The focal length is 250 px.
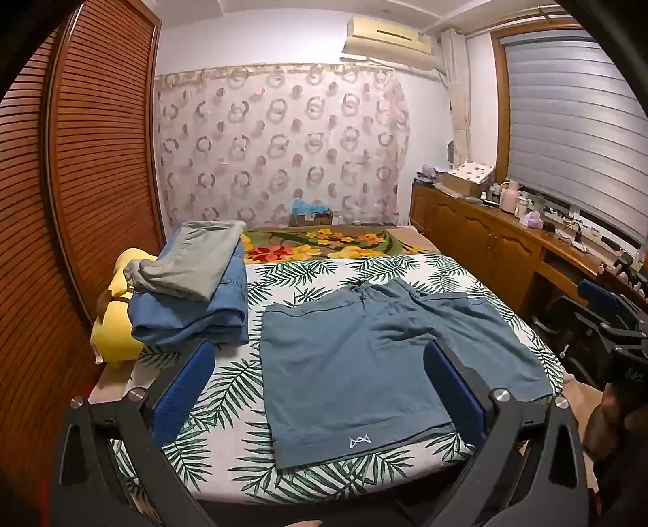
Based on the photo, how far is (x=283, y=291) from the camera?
1.509 feet

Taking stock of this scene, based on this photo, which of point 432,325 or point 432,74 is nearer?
point 432,325

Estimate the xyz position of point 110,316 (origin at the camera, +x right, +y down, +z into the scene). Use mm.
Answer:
(-486, 103, 431)

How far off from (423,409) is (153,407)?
273 millimetres

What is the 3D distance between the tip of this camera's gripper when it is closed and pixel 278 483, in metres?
0.167

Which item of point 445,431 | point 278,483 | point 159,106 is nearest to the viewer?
point 278,483

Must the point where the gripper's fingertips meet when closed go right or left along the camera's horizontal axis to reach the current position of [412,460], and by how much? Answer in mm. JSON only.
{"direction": "right", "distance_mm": 95}

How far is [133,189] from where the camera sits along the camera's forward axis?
83.6 cm

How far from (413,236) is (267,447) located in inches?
60.85

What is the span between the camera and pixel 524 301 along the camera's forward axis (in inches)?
43.91

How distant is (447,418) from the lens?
219mm

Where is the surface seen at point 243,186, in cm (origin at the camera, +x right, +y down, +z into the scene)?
(-63.0, -72.2, 196.6)

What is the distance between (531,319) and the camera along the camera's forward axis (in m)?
1.191

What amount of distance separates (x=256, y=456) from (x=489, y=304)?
46.7cm

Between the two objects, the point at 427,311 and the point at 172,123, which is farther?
the point at 172,123

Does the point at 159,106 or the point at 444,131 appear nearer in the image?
the point at 159,106

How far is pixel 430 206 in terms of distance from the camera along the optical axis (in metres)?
1.986

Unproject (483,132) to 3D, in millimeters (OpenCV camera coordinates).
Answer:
(1439, -1216, 1573)

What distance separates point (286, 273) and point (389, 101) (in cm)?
209.2

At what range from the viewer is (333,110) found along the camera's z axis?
70.10 inches

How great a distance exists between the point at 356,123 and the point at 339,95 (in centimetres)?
29.4

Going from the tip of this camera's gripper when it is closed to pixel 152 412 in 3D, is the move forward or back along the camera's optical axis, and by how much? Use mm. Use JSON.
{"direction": "back", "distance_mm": 75}

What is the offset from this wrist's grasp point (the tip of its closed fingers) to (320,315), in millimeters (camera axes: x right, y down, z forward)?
(3, 33, 261)

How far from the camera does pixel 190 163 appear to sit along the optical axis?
178.0 centimetres

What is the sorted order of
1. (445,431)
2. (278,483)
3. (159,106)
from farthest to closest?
(159,106)
(445,431)
(278,483)

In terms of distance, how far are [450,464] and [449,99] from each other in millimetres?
2703

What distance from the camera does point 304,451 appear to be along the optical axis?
7.67 inches
